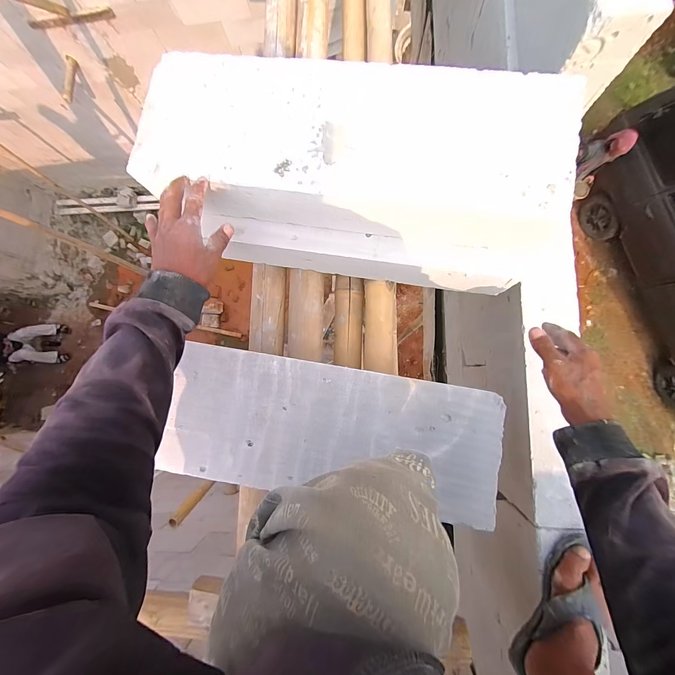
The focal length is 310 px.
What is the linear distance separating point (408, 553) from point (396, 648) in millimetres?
41

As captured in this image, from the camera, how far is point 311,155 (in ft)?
1.344

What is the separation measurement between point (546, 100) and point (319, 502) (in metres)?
0.506

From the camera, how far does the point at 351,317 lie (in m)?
0.616

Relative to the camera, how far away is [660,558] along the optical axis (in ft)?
0.860

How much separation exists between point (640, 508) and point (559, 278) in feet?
1.358

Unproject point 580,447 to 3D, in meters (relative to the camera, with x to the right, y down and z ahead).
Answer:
(0.277, 0.125, 0.348)

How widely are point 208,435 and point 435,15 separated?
1.692 metres

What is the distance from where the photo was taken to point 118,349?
31.3 cm

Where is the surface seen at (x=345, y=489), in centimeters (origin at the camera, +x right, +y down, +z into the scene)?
(0.5, 9.8, 19.8)

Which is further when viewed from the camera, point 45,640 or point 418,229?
point 418,229

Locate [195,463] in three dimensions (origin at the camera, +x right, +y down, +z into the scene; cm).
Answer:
(-21.3, 18.9, 45.9)

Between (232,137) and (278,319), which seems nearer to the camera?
(232,137)

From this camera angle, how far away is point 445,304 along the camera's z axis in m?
1.137

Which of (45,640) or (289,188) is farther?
(289,188)

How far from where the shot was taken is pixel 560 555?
1.690 feet

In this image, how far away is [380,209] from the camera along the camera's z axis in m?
0.438

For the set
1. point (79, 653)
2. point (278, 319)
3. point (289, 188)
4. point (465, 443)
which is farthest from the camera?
point (278, 319)

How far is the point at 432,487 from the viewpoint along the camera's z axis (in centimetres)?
23.9

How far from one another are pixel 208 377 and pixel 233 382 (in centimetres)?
4.1

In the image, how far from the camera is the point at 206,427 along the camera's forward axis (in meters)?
0.467

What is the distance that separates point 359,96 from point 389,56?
1.208ft

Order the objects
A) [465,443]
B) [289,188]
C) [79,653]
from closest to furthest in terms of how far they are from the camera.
[79,653]
[289,188]
[465,443]
